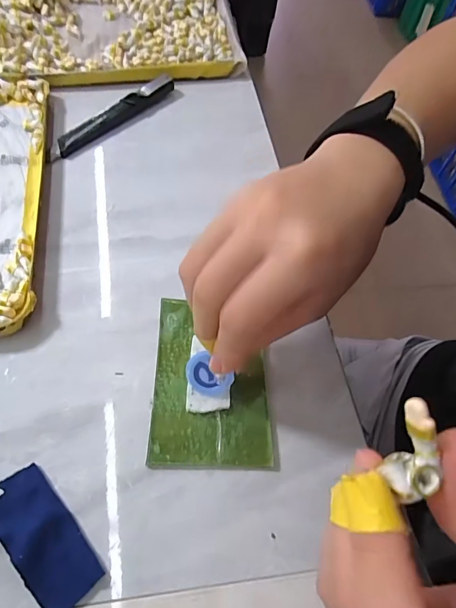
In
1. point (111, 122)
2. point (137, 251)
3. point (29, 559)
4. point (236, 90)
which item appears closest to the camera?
point (29, 559)

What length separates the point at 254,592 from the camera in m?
0.172

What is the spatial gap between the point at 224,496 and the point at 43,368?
0.130m

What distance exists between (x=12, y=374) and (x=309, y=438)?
0.588 ft

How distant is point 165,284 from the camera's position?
26.3 cm

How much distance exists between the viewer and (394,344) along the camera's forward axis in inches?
18.33

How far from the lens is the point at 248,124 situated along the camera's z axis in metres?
0.364

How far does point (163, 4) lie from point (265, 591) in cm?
50.0

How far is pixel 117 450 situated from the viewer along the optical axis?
0.655 feet

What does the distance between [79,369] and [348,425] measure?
0.163 m

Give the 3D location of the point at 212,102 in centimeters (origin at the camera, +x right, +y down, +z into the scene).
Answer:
(-1.7, -17.3, 37.4)

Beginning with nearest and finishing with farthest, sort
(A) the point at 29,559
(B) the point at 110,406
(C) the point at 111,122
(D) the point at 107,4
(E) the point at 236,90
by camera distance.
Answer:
(A) the point at 29,559 → (B) the point at 110,406 → (C) the point at 111,122 → (E) the point at 236,90 → (D) the point at 107,4

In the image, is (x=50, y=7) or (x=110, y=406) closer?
(x=110, y=406)

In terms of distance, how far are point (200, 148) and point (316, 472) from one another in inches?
10.39

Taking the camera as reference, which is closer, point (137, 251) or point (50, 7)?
point (137, 251)

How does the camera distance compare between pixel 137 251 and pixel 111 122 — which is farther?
pixel 111 122

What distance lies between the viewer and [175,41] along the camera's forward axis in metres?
0.393

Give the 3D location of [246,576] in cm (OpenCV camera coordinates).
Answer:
(0.9, 13.7, 17.6)

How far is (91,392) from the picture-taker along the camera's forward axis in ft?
0.707

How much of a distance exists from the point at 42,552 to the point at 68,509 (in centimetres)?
2.2

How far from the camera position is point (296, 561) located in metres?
0.183

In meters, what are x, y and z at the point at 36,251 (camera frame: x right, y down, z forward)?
(-0.133, -0.034, 0.260)

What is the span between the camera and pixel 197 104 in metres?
0.369
